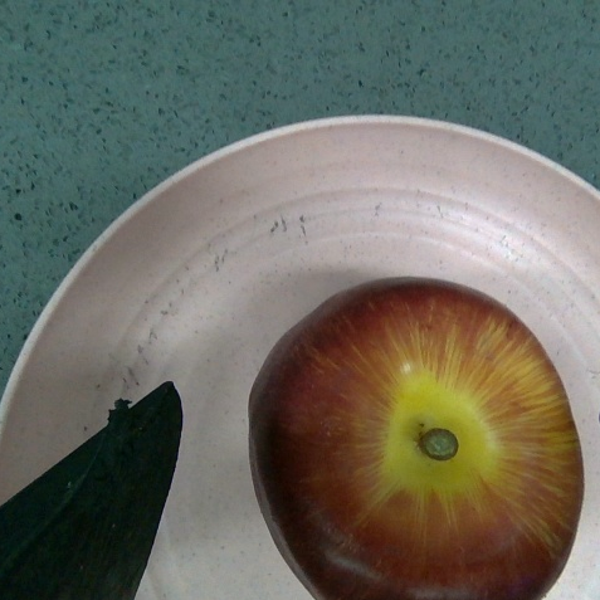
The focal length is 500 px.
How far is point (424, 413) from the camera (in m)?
0.10
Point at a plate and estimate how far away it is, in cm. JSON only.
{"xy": [307, 210], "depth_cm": 16.6}
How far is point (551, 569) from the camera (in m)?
0.09
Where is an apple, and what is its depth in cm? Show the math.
Location: (416, 462)
Opposite edges: (249, 440), (577, 440)
Size in pixels = 577 - 249 = 328 px
True size ≈ 6.6 cm
Depth = focal length * true size / size in pixels = 500 * 6.6 / 328 = 10.1 cm
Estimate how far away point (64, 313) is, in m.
0.14
